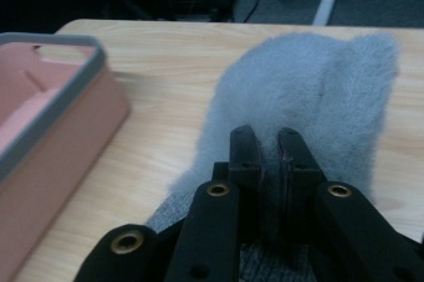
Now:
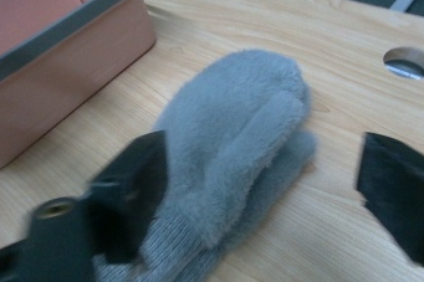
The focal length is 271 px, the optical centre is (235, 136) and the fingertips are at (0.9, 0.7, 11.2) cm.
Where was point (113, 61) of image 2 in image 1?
[95, 139]
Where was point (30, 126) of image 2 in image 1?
[18, 243]
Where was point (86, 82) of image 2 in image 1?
[73, 169]
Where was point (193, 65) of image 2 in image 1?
[179, 121]
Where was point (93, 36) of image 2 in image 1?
[72, 121]
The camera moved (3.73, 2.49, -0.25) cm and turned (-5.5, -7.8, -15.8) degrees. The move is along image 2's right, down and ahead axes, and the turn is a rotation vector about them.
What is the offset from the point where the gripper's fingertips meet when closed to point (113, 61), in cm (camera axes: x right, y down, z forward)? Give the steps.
Same point in image 1: (95, 139)
Lens distortion: small
With the camera's turn undone = (95, 139) rotated by (5.5, 7.8, 15.8) degrees = (145, 82)
Disparity in x = 145 − 113 = 32 px
Pixels from centre = 145 − 235 = -90 px
Depth = (focal length × move right − pixels from centre × move ahead) ÷ disparity = (271 × 3.73 − (-90) × (-0.25)) ÷ 32 = (1010.83 − 22.5) ÷ 32 = 988.33 ÷ 32 = 30.9 cm
Right of the camera = (x − centre x) × depth ÷ focal length = (113 − 235) × 30.9 ÷ 271 = -13.9 cm
Down from the camera = (y − centre y) × depth ÷ focal length = (61 − 136) × 30.9 ÷ 271 = -8.6 cm
Offset = (right, down, depth) − fingertips = (-13.9, -8.6, 30.9) − (0.9, 0.7, 11.2) = (-14.8, -9.3, 19.7) cm
Would closing now pinch that exact spot? no
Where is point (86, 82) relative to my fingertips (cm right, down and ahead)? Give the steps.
Same point in image 1: (73, 169)
Lens distortion: small
With the camera's turn undone = (73, 169) rotated by (5.5, 7.8, 15.8) degrees = (120, 104)
Disparity in x = 120 − 86 = 34 px
Pixels from centre = 120 − 235 = -115 px
Depth = (focal length × move right − pixels from centre × move ahead) ÷ disparity = (271 × 3.73 − (-115) × (-0.25)) ÷ 34 = (1010.83 − 28.75) ÷ 34 = 982.08 ÷ 34 = 28.9 cm
Right of the camera ≈ -16.1 cm
Down from the camera ≈ -5.8 cm
Offset = (right, down, depth) − fingertips = (-16.1, -5.8, 28.9) − (0.9, 0.7, 11.2) = (-17.0, -6.5, 17.7) cm
Would closing now pinch that exact spot? no
